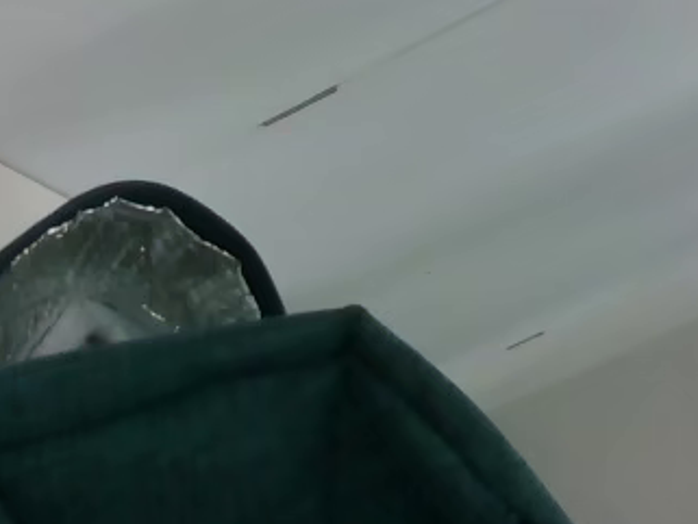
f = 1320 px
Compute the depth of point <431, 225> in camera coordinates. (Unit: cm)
Somewhere near 89.9 centimetres.

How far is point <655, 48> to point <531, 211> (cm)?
21.0 centimetres

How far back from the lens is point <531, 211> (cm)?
That's 94.1 centimetres.

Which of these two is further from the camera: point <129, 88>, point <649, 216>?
Farther: point <649, 216>

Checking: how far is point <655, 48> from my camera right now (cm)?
Roughly 75.3 centimetres.

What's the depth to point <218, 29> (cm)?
The camera is 57.2 centimetres from point <218, 29>.

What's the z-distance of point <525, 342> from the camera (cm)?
131.9 centimetres from the camera.

